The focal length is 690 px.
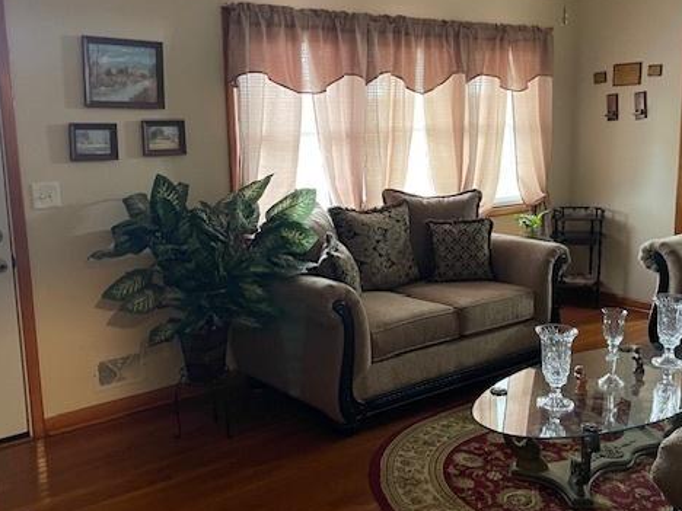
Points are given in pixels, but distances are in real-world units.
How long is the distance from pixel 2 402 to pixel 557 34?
4.72 m

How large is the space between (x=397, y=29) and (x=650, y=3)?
2084 mm

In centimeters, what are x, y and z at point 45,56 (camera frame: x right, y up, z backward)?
(-138, 93, -313)

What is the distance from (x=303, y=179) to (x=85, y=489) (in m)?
2.15

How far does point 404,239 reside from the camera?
409 cm

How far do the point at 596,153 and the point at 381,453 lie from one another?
3.58 metres

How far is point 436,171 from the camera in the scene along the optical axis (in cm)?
477

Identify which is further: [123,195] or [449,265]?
[449,265]

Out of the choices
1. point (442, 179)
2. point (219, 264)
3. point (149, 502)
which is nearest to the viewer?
point (149, 502)

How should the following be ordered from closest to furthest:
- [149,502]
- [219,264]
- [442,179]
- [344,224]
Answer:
[149,502] < [219,264] < [344,224] < [442,179]

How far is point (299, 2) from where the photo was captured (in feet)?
13.0

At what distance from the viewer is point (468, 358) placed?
375 centimetres

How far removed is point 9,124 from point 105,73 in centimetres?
53

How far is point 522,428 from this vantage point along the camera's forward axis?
2.47 meters

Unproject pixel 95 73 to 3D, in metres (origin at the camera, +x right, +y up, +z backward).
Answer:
(-1.19, 0.88, -3.26)

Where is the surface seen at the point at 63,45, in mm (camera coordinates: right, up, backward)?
(-1313, 993, -3175)

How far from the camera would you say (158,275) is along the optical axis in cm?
352

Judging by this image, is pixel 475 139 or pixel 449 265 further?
pixel 475 139

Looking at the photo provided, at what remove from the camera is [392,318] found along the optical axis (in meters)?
3.41

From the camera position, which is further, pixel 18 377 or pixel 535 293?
pixel 535 293

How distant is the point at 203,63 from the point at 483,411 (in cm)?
229

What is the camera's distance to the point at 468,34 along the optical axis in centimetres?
477

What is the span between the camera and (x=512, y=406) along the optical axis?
266 centimetres
